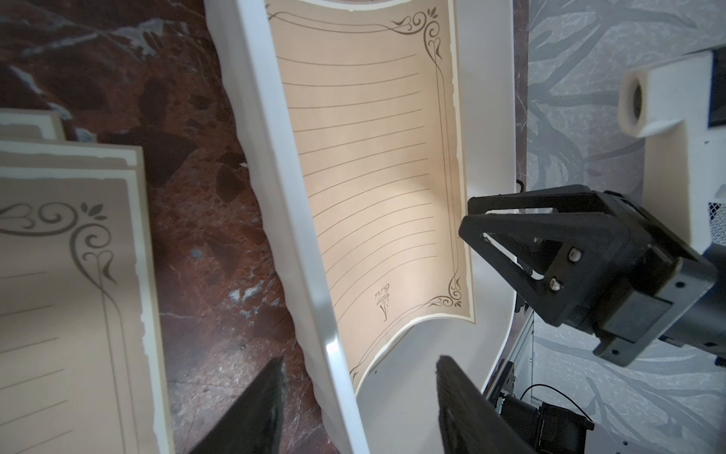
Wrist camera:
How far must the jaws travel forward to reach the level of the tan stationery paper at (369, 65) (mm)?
155
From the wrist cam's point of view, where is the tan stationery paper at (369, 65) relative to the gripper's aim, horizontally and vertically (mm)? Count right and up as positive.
+6, +102
